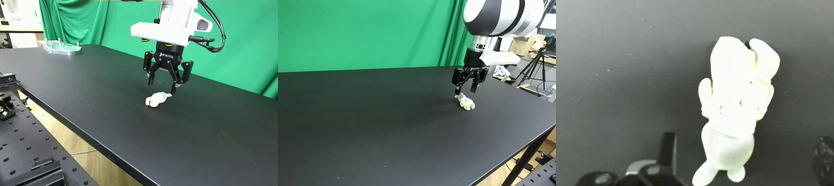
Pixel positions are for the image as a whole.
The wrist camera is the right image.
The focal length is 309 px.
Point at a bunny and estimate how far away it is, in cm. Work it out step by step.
Position in the image: (732, 108)
Endpoints: (700, 103), (756, 123)
Size in pixels = √((756 - 700)² + (123 - 103)²) = 59 px
True size ≈ 3.9 cm
Depth = focal length × true size / size in pixels = 309 × 3.9 / 59 = 20.4 cm
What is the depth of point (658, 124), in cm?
21.9
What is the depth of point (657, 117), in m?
0.217
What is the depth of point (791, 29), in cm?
19.3
